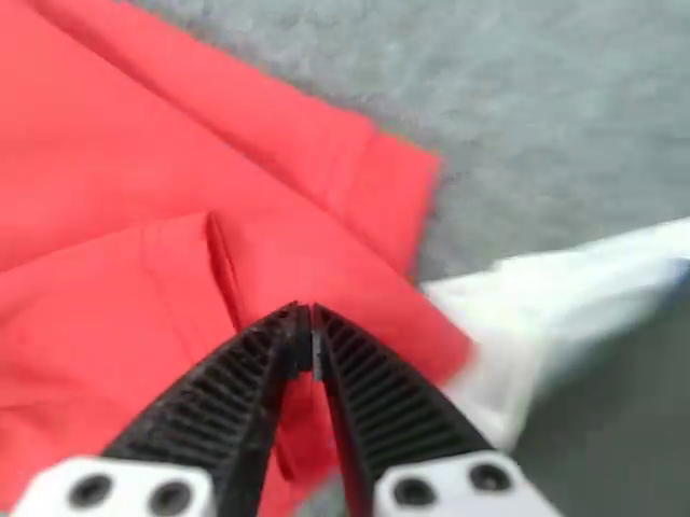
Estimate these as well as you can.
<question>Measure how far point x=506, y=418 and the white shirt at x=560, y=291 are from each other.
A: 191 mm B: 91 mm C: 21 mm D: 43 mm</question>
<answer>D</answer>
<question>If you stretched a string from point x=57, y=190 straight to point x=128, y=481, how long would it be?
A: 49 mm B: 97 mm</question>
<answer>B</answer>
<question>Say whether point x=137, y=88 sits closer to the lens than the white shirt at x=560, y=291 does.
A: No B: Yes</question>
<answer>B</answer>
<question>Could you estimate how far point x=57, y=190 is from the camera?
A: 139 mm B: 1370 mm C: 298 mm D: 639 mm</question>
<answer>A</answer>
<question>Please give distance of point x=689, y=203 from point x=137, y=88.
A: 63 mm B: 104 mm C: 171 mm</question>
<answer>C</answer>
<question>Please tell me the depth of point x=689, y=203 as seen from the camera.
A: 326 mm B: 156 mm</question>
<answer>B</answer>
